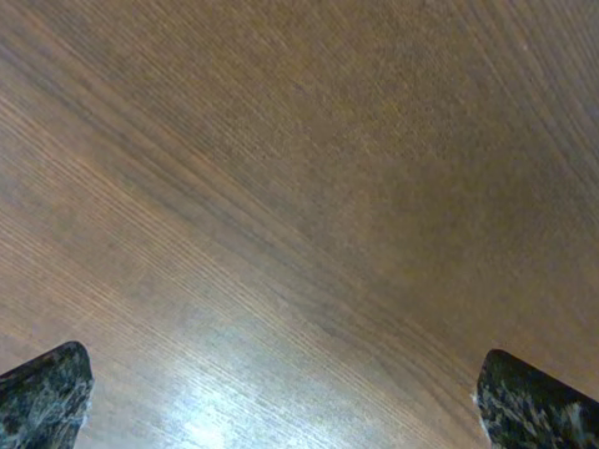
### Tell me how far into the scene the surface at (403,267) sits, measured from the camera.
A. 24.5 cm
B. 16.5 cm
A. 24.5 cm

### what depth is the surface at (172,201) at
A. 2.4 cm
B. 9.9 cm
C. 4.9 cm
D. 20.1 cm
D. 20.1 cm

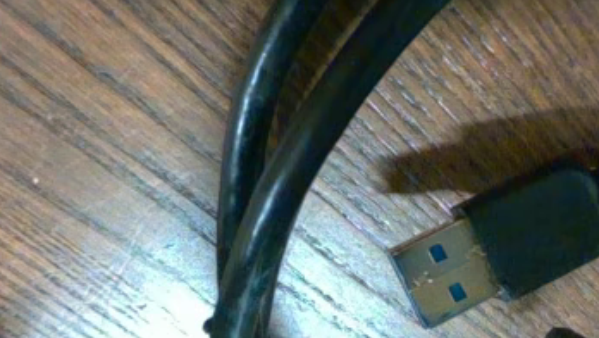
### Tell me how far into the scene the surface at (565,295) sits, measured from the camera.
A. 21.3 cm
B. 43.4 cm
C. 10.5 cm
C. 10.5 cm

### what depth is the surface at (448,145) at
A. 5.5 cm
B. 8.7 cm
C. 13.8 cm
B. 8.7 cm

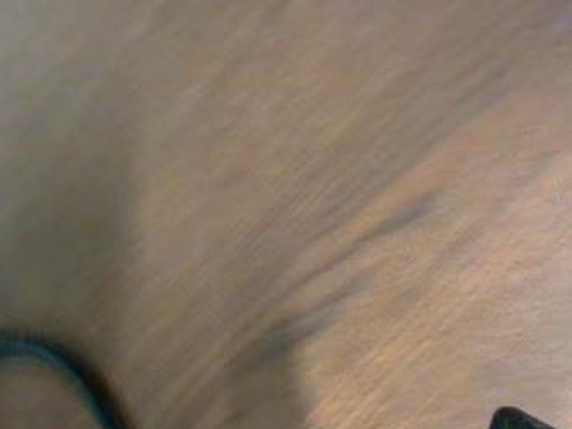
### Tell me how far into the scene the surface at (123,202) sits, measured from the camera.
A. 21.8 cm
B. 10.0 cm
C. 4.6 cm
A. 21.8 cm

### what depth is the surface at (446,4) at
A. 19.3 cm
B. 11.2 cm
A. 19.3 cm

